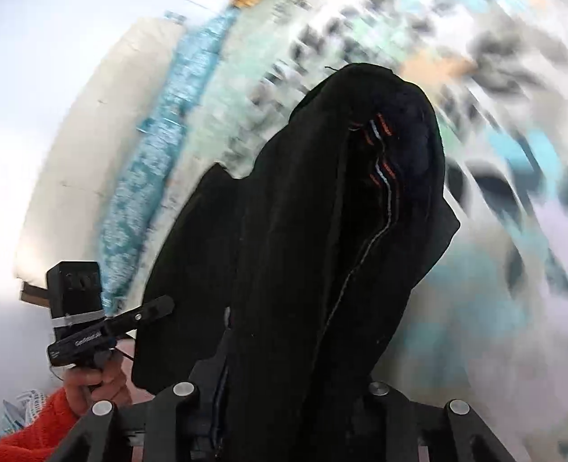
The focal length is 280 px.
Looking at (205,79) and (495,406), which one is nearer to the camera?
(495,406)

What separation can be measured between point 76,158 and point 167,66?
756mm

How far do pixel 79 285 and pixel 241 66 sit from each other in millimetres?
647

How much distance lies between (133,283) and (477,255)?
966 mm

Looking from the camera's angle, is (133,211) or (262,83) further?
(133,211)

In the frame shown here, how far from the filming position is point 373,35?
260 mm

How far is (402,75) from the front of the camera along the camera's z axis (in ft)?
0.687

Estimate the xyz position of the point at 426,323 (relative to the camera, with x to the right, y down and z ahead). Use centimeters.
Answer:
(7.8, 4.8, 13.1)

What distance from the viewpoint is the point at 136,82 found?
1153 mm

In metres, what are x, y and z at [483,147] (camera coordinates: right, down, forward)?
(0.122, -0.056, 0.134)

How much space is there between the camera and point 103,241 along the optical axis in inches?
33.90

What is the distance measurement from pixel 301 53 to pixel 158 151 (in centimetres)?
65.5

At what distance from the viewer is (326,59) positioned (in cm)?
32.9

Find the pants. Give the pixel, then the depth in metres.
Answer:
(319, 235), 0.081 metres

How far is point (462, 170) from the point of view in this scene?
0.143 m

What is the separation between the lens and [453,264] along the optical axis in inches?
5.11

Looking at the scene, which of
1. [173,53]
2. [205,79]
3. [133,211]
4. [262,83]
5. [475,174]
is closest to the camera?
[475,174]

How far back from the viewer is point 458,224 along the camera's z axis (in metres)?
0.132

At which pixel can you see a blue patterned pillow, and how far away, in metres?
(157, 153), 0.872 metres
